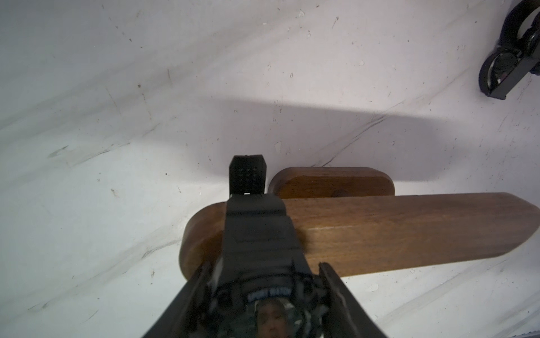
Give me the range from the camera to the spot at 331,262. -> Around 4.0 in
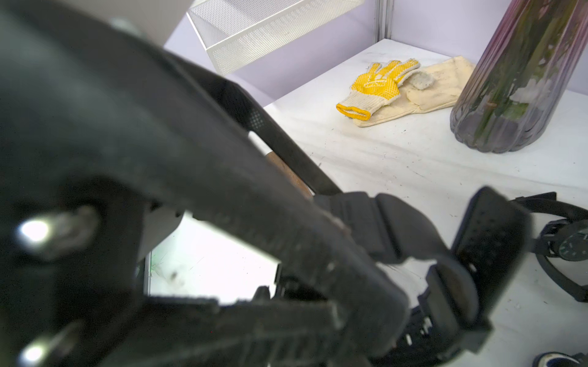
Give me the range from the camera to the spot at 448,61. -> Around 16.9 in
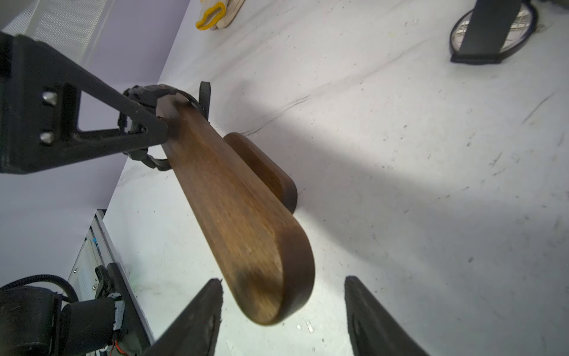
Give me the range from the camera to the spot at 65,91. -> Around 4.6 in
